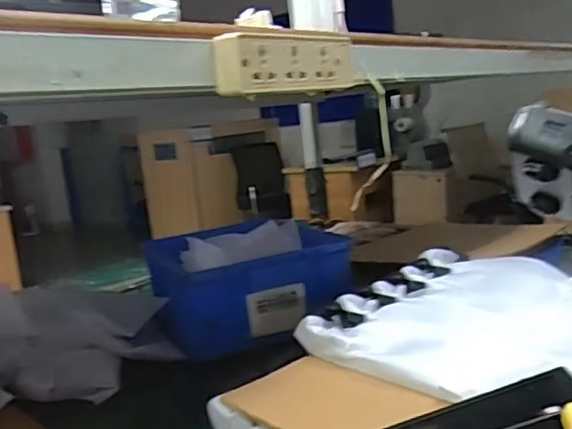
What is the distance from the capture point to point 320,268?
0.972 metres

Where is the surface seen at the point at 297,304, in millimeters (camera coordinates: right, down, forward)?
(20, 149, 967)

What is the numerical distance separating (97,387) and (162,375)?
166mm

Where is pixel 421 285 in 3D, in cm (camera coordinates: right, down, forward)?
(21.1, 11.2, 92.0)

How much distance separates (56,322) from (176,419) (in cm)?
25.7

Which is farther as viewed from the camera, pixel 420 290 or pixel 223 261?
pixel 223 261

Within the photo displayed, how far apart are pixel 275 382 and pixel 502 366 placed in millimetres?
255

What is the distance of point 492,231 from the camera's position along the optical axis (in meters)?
1.535

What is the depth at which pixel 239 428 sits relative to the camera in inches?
24.89

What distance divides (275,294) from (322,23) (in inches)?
19.83

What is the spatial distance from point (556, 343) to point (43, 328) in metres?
0.713

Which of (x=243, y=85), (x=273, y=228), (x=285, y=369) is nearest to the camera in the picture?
(x=243, y=85)

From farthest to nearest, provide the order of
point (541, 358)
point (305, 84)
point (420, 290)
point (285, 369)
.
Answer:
point (420, 290) → point (285, 369) → point (541, 358) → point (305, 84)

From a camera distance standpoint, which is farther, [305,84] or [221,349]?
[221,349]

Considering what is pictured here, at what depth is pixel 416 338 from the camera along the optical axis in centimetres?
73.1

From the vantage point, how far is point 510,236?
1455mm

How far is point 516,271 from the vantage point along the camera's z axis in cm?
96.1

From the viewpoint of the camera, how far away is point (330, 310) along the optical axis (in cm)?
81.7

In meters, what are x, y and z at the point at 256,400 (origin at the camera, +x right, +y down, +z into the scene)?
(-0.032, 0.206, 0.647)

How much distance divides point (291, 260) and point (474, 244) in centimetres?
72.3

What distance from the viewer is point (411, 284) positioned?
92.4cm

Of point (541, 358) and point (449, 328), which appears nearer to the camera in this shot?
point (541, 358)

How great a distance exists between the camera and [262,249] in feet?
3.687
